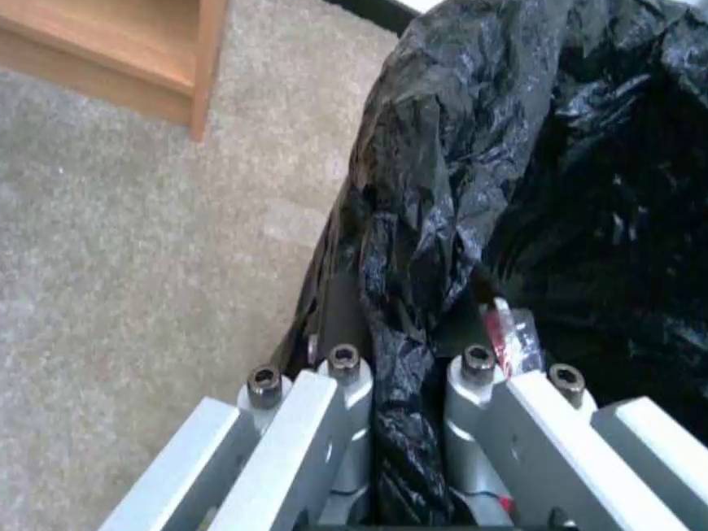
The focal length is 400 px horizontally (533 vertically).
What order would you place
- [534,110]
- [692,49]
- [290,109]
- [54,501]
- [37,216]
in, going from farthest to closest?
[290,109]
[37,216]
[54,501]
[692,49]
[534,110]

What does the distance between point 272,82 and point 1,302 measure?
0.386 metres

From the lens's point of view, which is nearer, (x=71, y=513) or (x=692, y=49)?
(x=692, y=49)

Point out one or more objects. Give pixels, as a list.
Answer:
- black liner [482,177]

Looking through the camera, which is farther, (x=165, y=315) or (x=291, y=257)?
(x=291, y=257)

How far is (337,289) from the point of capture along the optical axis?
11.5 cm

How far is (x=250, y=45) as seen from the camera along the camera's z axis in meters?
0.604

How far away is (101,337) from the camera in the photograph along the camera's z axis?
0.383 meters

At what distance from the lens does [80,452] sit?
345mm

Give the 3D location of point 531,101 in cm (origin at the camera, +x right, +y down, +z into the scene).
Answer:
(5.9, -4.1, 13.2)

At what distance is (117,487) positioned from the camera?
347 mm

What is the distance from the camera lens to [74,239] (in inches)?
15.94

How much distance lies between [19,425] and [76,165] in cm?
21.0

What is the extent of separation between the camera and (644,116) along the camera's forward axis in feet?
0.558

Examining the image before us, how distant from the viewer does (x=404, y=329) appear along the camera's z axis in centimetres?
10.1

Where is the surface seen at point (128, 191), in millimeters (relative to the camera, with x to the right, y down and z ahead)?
(-255, -63, 447)

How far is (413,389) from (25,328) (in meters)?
0.413

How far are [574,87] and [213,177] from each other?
1.406 ft
